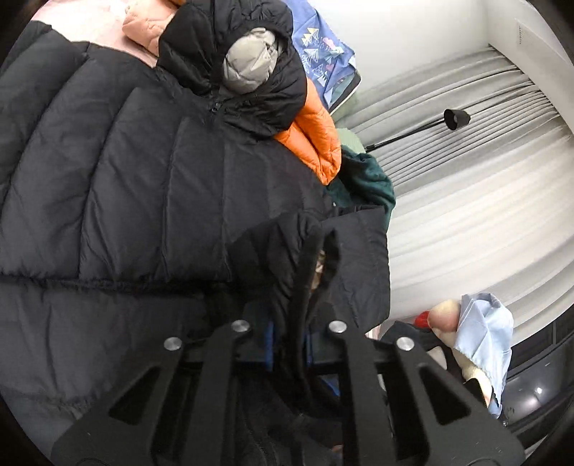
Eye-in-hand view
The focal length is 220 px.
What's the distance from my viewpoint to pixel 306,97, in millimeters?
approx. 279 millimeters
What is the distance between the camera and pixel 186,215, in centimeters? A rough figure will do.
approx. 14 centimeters
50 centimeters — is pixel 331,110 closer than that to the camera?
no
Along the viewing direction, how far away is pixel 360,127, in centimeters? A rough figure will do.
approx. 138 centimeters
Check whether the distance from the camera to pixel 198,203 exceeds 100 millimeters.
yes
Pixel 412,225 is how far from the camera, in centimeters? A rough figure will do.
approx. 111 centimeters
